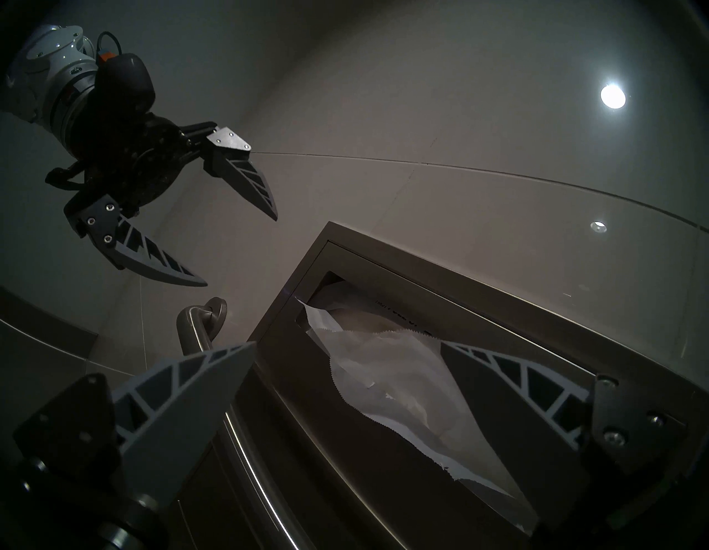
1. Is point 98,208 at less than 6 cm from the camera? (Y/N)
N
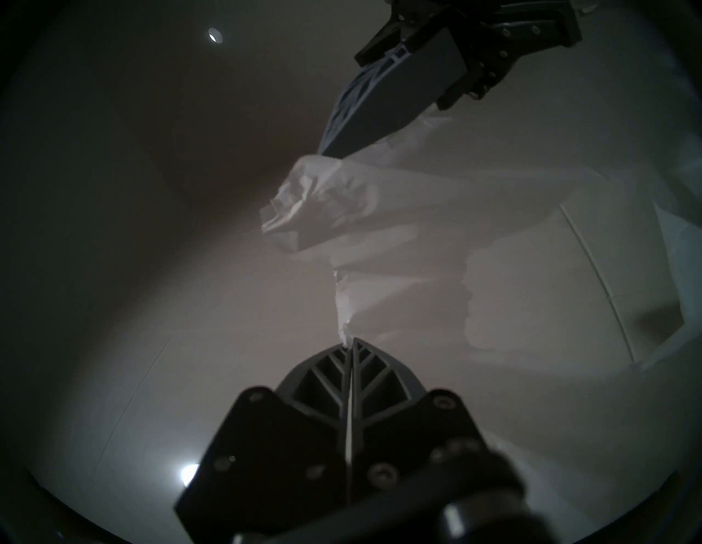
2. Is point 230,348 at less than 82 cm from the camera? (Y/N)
Y
